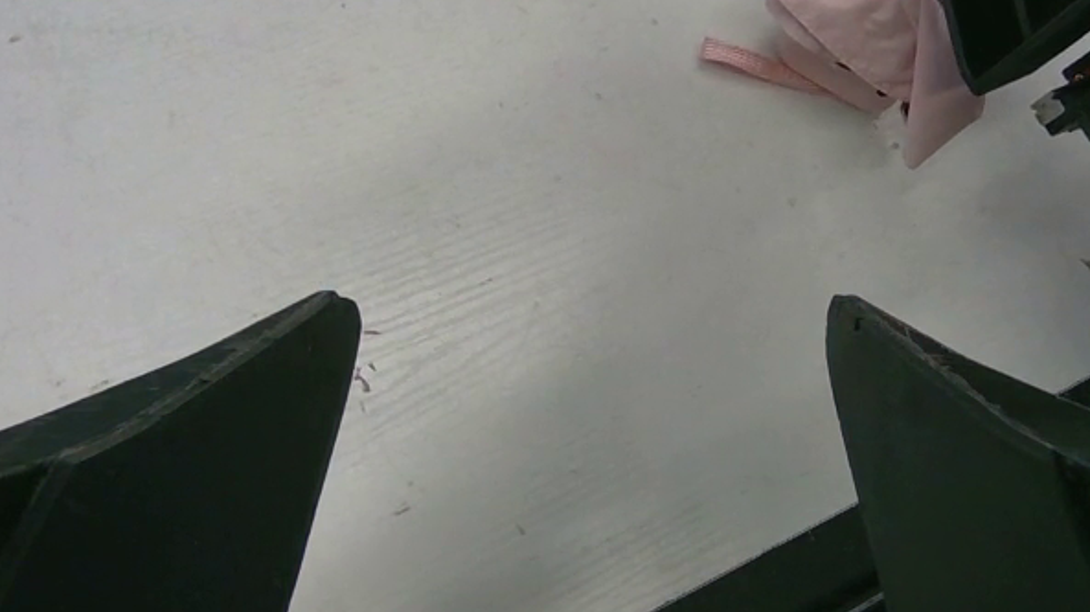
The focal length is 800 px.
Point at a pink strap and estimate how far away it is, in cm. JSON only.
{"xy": [717, 52], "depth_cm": 31.4}
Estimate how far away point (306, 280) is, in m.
0.27
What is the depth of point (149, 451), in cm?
8.5
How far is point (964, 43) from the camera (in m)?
0.22
